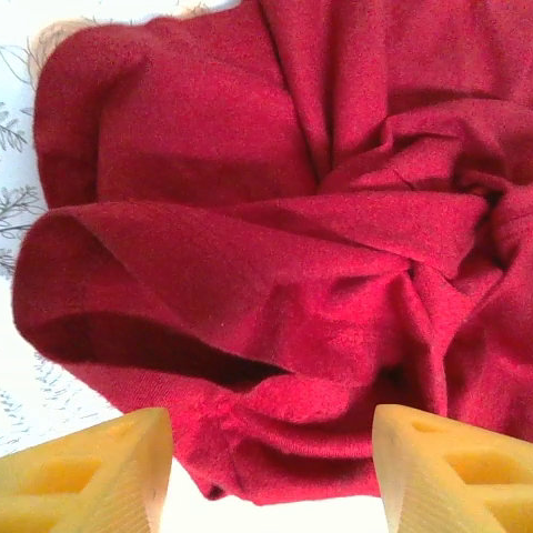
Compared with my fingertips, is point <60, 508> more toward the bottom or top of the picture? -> Bottom
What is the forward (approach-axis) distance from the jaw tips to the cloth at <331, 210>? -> 7.7 cm
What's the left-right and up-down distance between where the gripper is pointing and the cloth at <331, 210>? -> Right by 2.1 cm / up by 2.3 cm
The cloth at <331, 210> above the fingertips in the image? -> Yes
